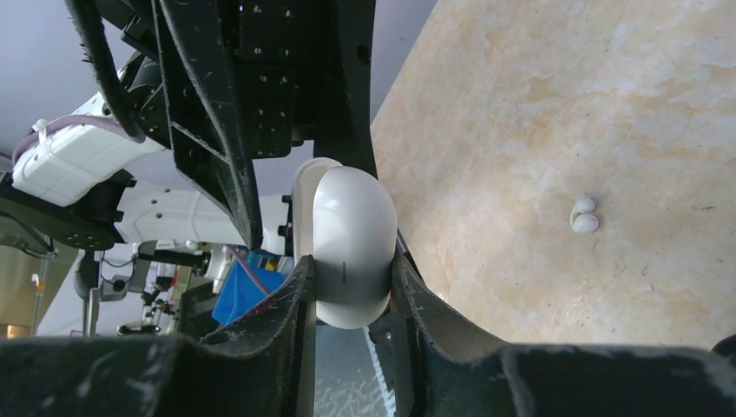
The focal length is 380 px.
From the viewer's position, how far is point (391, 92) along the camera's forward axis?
2.202 ft

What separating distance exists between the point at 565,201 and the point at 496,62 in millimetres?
208

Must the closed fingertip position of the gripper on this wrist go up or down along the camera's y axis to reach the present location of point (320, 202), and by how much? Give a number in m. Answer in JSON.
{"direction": "up", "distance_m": 0.023}

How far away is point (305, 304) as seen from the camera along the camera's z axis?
0.10 metres

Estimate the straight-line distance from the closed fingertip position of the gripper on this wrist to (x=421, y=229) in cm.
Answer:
34.6

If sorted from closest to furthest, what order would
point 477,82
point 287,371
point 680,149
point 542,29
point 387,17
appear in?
point 287,371, point 680,149, point 542,29, point 477,82, point 387,17

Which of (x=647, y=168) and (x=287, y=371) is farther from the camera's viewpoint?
(x=647, y=168)

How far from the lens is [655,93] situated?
0.28 metres

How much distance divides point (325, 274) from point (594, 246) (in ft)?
0.81

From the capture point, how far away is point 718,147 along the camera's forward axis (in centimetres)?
23.5

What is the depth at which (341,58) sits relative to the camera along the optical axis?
166 millimetres

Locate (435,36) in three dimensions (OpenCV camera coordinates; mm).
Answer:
(105, -275, 587)

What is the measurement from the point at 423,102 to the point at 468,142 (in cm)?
14.6

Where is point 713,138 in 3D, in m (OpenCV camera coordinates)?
(0.222, -0.047, 0.238)

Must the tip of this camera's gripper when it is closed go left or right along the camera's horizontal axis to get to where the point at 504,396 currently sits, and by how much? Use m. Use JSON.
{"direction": "right", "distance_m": 0.017}

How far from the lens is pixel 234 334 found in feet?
0.24

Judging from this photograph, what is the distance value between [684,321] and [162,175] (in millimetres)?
769

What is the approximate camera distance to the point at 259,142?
201 mm

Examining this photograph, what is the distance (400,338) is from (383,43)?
2.221 feet

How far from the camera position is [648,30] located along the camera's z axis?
0.29 meters

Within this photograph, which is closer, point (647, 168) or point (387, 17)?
point (647, 168)

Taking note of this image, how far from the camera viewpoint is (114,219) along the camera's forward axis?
16.42 inches

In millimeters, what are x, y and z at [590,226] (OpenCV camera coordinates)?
(169, 12, 284)

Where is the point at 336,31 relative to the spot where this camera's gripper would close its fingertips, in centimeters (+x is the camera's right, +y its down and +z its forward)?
(-1.0, -10.1, 1.8)

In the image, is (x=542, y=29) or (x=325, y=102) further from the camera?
(x=542, y=29)

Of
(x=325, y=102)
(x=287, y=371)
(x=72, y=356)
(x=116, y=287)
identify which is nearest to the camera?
(x=72, y=356)

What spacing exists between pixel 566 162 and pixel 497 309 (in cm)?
14.7
